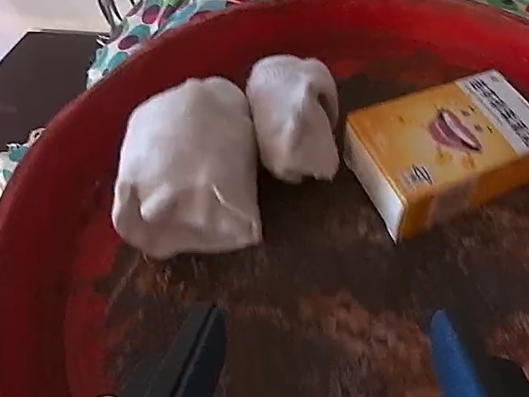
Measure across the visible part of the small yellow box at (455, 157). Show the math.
Real size ≈ 5.8 cm
Endpoints: (424, 88), (477, 206)
Size in pixels = √((477 - 424)² + (206 - 88)²) = 129 px
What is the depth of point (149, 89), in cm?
23.4
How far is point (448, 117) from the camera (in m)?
0.210
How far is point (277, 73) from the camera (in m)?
0.208
